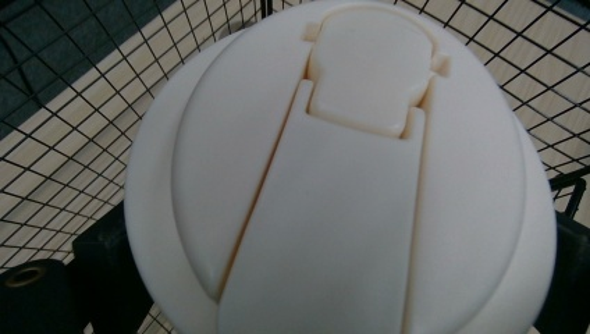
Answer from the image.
Q1. Say which is more distant from the camera: the point at (36, 27) or the point at (555, 163).
A1. point at (36, 27)

Q2. Say which is more distant from the camera: the point at (18, 191) or the point at (582, 188).
A2. point at (18, 191)

Q3. Say which is more distant from the camera: the point at (22, 150) or the point at (535, 50).
A3. point at (535, 50)

